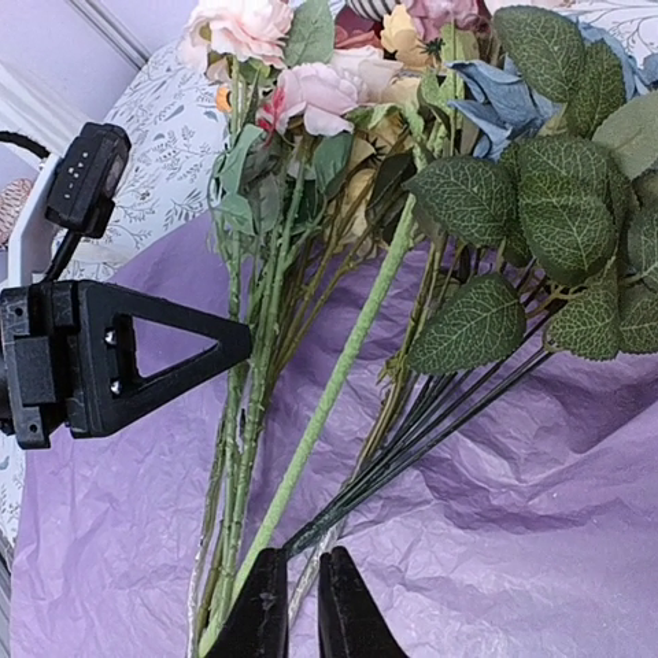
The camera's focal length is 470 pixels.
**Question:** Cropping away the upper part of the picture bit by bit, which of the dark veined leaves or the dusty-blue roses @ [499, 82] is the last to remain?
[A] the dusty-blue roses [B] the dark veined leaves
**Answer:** B

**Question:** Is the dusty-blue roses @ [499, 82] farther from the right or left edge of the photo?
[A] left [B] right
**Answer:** A

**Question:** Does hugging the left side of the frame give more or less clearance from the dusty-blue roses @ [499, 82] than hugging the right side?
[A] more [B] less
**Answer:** A

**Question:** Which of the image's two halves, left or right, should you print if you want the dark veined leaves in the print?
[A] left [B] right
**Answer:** B

